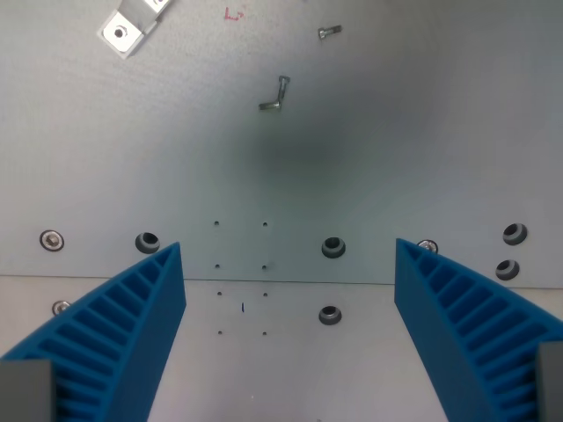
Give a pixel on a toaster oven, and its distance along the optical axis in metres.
Not in the image
Which is farther from the spot the photo was taken from, point (338, 394) or point (83, 32)?
point (338, 394)
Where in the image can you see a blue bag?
No blue bag in view
Give a pixel on a grey counter, and its distance along the optical axis in metres.
(397, 131), 0.363 meters
Estimate depth: the short dark blue pen stroke seen at (243, 308). Answer in metres. Just the number.
0.412
